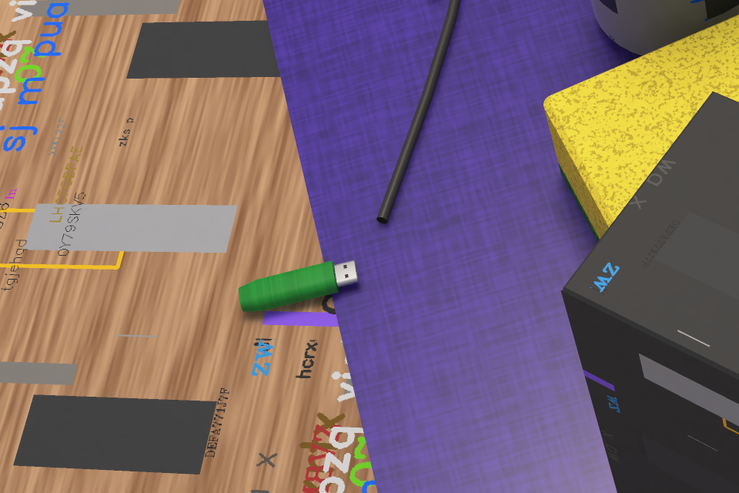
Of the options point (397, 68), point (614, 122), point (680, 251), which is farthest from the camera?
point (397, 68)

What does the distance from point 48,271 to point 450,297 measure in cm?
13.9

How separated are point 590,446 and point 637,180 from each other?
0.079 m

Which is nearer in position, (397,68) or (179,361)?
(179,361)

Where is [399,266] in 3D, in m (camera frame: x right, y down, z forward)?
(0.010, 0.006, 0.635)

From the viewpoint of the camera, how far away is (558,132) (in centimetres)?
60.5

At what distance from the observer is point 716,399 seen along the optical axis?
42.7 centimetres

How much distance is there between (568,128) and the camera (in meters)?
0.603

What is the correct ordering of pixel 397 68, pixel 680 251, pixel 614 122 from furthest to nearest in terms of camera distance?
pixel 397 68, pixel 614 122, pixel 680 251

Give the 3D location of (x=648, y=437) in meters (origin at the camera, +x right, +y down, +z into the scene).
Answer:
(0.065, 0.045, 0.469)

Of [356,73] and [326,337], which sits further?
[356,73]

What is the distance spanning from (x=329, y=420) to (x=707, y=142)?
0.200 m

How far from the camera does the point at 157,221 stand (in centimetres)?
66.9

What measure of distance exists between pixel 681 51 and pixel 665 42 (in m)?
0.033

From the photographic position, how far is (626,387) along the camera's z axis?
45.3 cm

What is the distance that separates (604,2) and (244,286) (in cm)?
14.7

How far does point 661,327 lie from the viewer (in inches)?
16.64

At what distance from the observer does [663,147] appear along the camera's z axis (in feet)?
1.939

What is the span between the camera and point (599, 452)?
582mm

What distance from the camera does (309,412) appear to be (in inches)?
24.15

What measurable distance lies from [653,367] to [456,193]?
219 millimetres

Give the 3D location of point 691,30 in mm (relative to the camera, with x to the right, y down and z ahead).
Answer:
(102, -68, 636)
